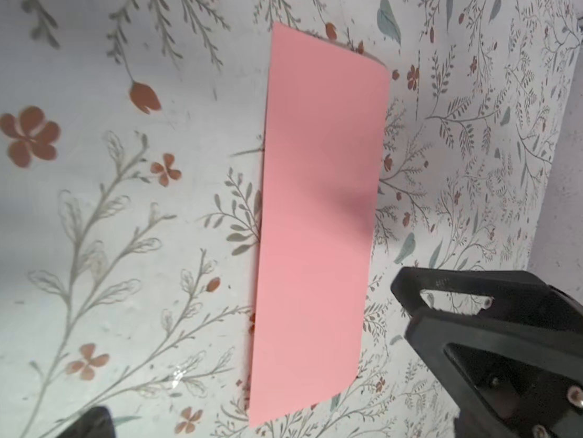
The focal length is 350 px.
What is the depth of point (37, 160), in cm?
11.4
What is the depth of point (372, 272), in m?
0.266
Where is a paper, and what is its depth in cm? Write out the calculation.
Position in the image: (326, 105)
Opposite edges: (303, 407), (331, 44)
Size in the image = sqrt((331 - 303)^2 + (407 - 44)^2) = 364 px
Real size: about 21.3 cm
Depth = focal length * real size / size in the image = 350 * 21.3 / 364 = 20.5 cm
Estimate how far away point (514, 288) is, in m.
0.188
